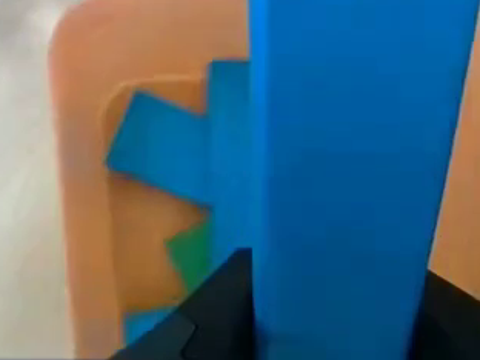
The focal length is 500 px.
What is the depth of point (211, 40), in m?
0.182
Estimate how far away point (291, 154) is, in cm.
6.3
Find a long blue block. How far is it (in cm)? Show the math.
Pixel: (353, 183)
Edges: (254, 193), (443, 193)
Span in the image = 443 - 254 = 189 px
Actual span ≈ 2.5 cm
Depth = focal length * actual span / span in the image = 500 * 2.5 / 189 = 6.6 cm
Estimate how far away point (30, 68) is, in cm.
16.5
